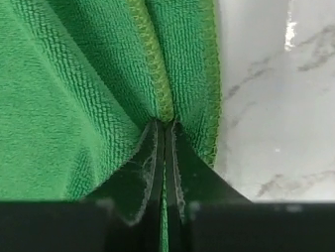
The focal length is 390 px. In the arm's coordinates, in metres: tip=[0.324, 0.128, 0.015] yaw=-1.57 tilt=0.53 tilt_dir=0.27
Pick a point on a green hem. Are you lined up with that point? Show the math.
Green hem: at (144, 17)
Going straight down, the gripper lands at: (167, 126)
Gap right in the image: about -0.007 m
Gap up in the image: about 0.044 m
Image right, in the arm's axes = (cos(yaw), sin(yaw)) = (cos(-1.57), sin(-1.57)) = (0.001, -1.000)
Image up, in the arm's axes = (-sin(yaw), cos(yaw)) = (1.000, 0.001)
Move = gap right * image right + gap up * image up = -0.007 * (0.001, -1.000) + 0.044 * (1.000, 0.001) = (0.044, 0.007) m
New position = tip + move = (0.324, 0.128) + (0.044, 0.007) = (0.368, 0.135) m
Length of the move = sqrt(0.044^2 + 0.007^2) = 0.045 m
Lined up (within 0.02 m)? 0.045 >= 0.02, so no
